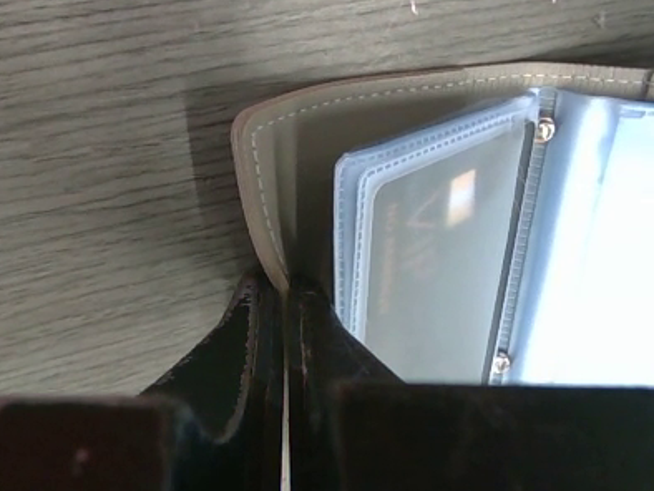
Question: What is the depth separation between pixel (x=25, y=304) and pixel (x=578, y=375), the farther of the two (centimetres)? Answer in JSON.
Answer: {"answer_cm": 4.5}

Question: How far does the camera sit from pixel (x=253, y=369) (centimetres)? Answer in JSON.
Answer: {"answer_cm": 9.0}

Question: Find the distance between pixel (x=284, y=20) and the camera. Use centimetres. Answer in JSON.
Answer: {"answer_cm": 12.6}

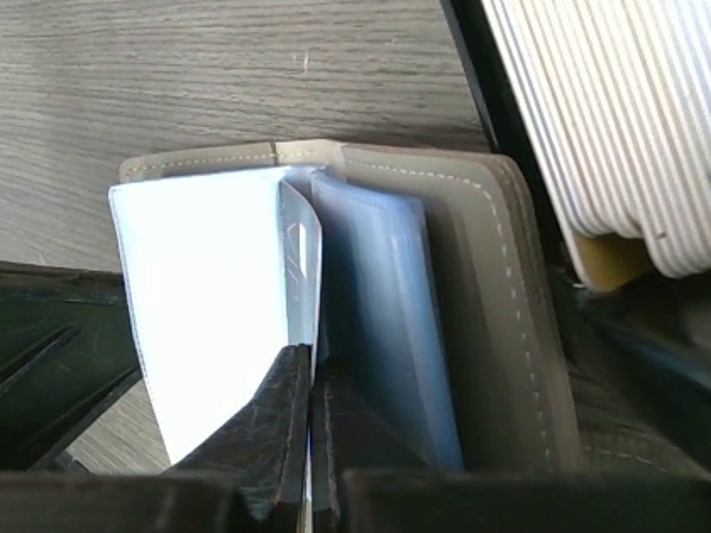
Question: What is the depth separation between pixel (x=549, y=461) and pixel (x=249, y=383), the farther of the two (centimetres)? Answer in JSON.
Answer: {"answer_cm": 6.8}

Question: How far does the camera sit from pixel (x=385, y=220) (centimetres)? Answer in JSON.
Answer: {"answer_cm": 11.3}

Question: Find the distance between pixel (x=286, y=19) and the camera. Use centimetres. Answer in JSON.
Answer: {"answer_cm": 15.3}

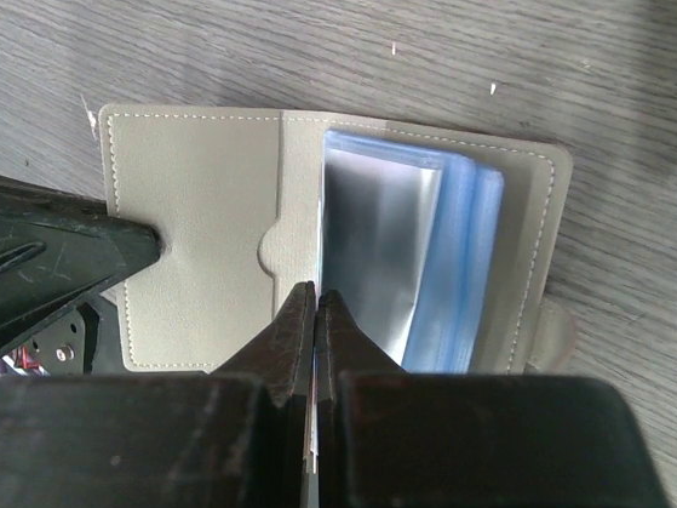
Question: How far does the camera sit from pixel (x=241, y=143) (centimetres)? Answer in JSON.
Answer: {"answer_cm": 16.8}

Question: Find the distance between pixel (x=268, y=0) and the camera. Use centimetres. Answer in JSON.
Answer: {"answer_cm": 16.9}

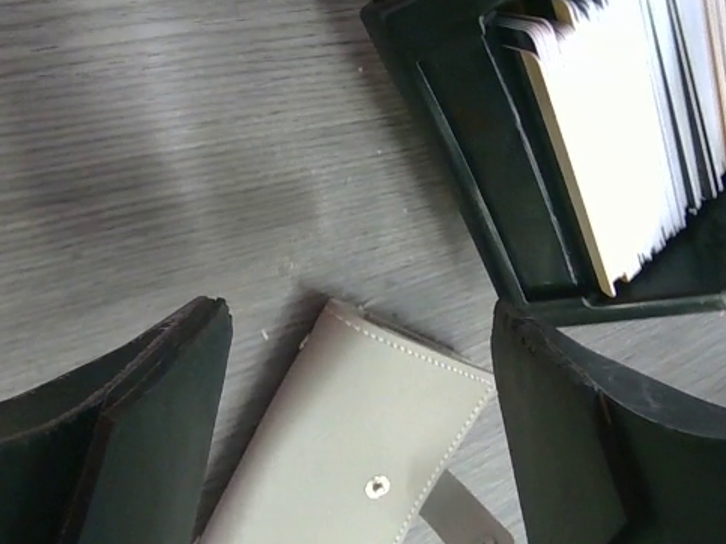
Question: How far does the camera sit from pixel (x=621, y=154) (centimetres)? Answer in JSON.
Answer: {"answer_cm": 15.7}

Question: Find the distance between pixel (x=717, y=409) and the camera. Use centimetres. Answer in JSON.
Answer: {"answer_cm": 7.7}

